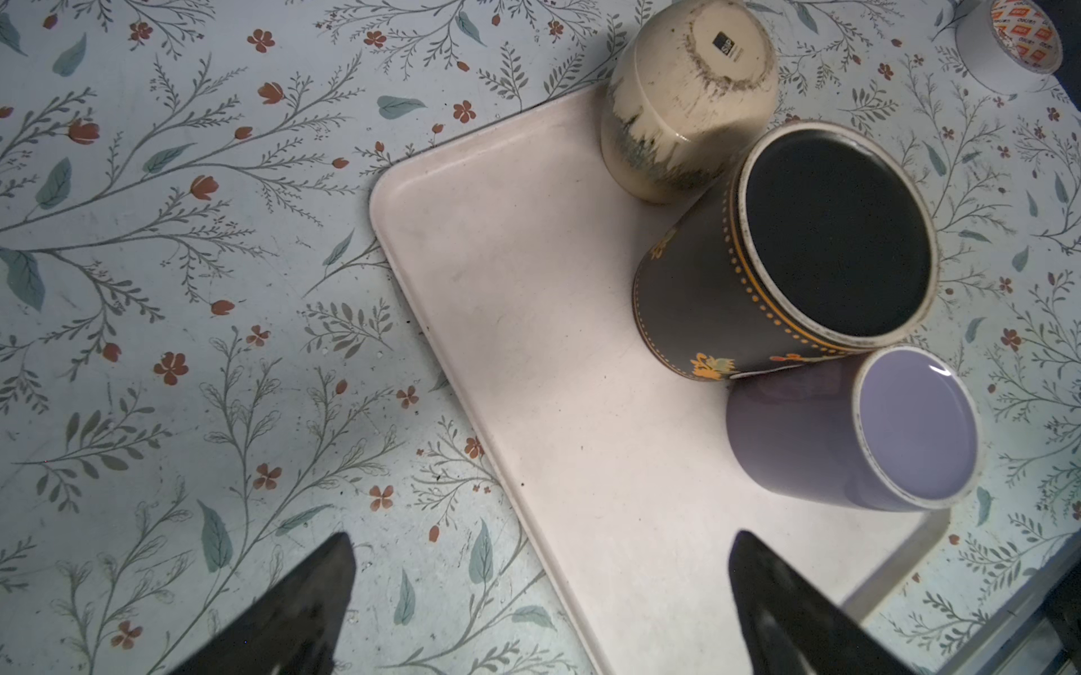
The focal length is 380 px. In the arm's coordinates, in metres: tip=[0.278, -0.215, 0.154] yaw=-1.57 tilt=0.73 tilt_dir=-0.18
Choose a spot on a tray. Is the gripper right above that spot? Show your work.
Tray: at (527, 262)
Going straight down, the gripper lands at: (504, 489)
Error right in the image ≈ 0.013 m
Error up in the image ≈ 0.135 m
Image right, in the arm's axes = (cos(yaw), sin(yaw)) = (cos(-1.57), sin(-1.57)) = (0.001, -1.000)
Image up, in the arm's axes = (-sin(yaw), cos(yaw)) = (1.000, 0.001)
Move = error right × image right + error up × image up = 0.013 × (0.001, -1.000) + 0.135 × (1.000, 0.001) = (0.135, -0.013) m
New position = tip + move = (0.278, -0.215) + (0.135, -0.013) = (0.413, -0.228) m
Length of the move = √(0.135² + (-0.013)²) = 0.136 m
Lined up (within 0.02 m)? 0.136 ≥ 0.02, so no
